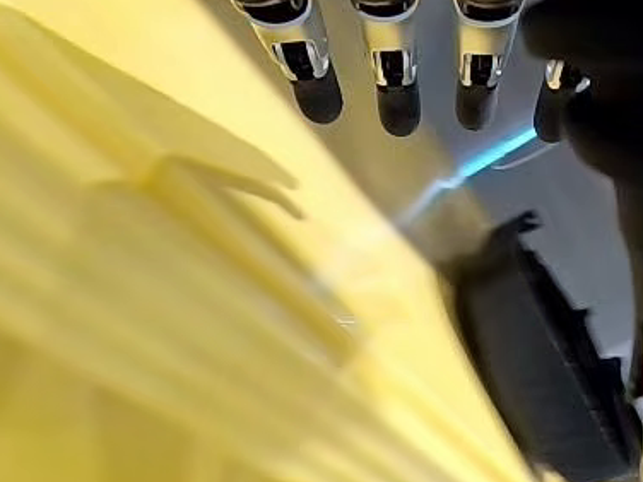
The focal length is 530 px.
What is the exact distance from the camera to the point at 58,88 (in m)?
0.14

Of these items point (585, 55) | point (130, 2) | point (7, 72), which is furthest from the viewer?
point (130, 2)

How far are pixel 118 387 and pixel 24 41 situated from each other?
0.275 ft

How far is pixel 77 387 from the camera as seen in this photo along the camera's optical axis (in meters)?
0.13

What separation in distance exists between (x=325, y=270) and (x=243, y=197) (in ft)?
0.13

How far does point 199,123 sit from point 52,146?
53 mm

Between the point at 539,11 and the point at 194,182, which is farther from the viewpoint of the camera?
the point at 194,182

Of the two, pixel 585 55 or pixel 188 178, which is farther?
pixel 188 178

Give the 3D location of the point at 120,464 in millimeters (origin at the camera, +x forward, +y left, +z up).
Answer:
(131, 45, -51)

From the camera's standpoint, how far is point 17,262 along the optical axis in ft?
0.41

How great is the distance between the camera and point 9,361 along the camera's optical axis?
120mm

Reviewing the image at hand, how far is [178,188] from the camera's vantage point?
0.521ft

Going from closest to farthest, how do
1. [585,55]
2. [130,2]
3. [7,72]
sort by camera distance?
[585,55]
[7,72]
[130,2]

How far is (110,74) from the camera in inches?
6.30

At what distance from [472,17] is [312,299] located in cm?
10.1

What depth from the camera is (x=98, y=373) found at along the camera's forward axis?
0.440ft

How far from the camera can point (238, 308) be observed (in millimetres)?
163

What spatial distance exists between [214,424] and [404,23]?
0.413ft

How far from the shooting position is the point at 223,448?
6.08 inches

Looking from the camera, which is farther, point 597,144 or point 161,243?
point 161,243

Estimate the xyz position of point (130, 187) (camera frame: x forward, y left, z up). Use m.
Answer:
(0.148, 0.047, 0.013)

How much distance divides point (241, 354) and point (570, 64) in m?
0.13

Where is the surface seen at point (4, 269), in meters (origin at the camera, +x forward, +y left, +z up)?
(0.123, 0.063, -0.006)
